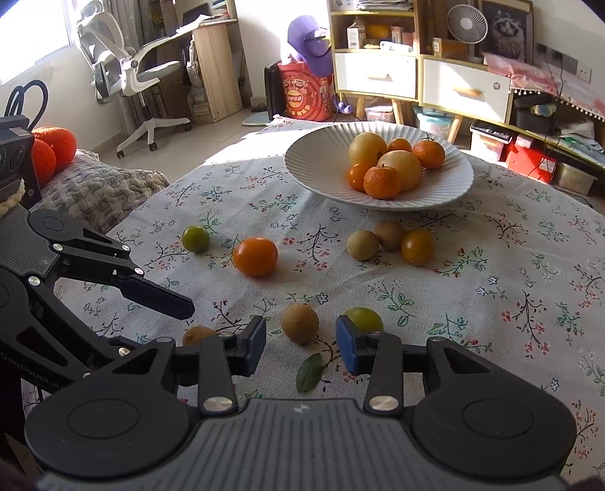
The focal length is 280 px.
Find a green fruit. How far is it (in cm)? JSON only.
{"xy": [366, 319], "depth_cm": 16.5}
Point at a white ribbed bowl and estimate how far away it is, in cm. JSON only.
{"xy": [446, 197], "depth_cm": 22.0}
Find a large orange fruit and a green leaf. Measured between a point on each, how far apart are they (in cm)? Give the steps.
Large orange fruit: pixel (254, 255), depth: about 21.7 cm
Green leaf: pixel (309, 371), depth: about 16.6 cm
Gap across the image: about 8.3 cm
Depth gap = 21.7 - 16.6 = 5.1 cm
Straight-line distance = sqrt(gap across the image^2 + depth gap^2) = sqrt(8.3^2 + 5.1^2) = 9.7 cm
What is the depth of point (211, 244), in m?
0.263
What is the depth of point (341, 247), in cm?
24.2
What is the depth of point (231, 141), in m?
1.321
